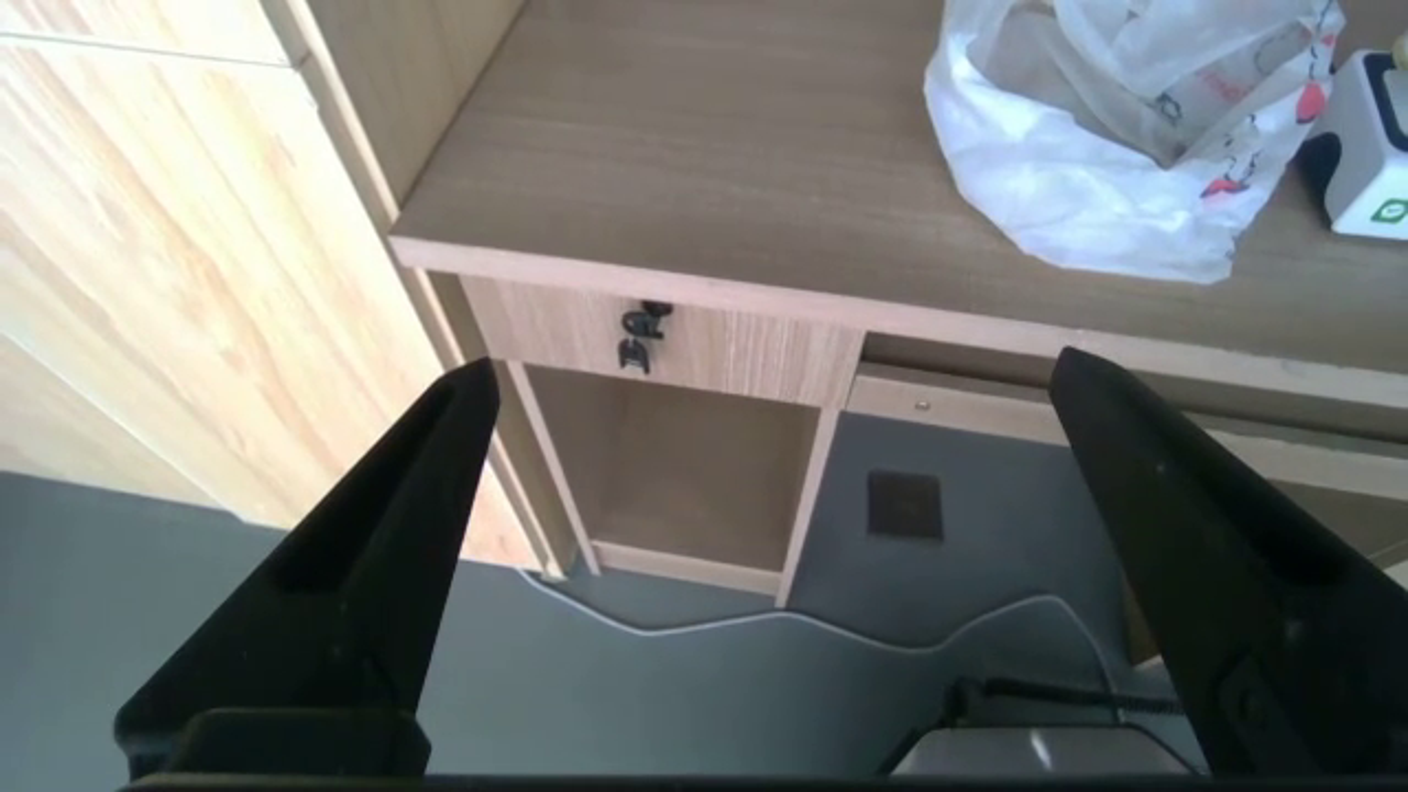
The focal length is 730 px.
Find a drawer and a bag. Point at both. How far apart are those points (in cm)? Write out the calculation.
Drawer: pixel (735, 353), depth ≈ 54.0 cm
Bag: pixel (1127, 108), depth ≈ 54.7 cm
Offset in the image plane ≈ 34.9 cm
Depth offset = 54.7 - 54.0 = 0.7 cm
Distance = √(offset in the image plane² + depth offset²) = √(34.9² + 0.7²) = 34.9 cm
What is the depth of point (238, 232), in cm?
50.8
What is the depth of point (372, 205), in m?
0.472
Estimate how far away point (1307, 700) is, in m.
0.076
